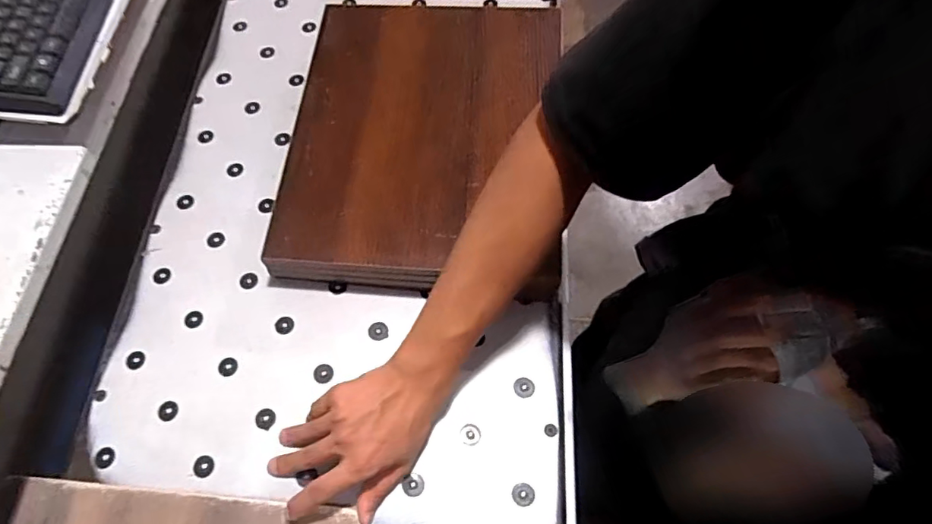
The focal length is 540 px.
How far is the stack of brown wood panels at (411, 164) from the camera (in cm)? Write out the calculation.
Edges: (269, 271), (558, 10)
Actual size ≈ 44.7 cm
Size in the image = √((558 − 269)² + (271 − 10)²) = 389 px
Distance from the camera = focal length × actual size ÷ size in the image = 540 × 44.7 ÷ 389 = 62.1 cm
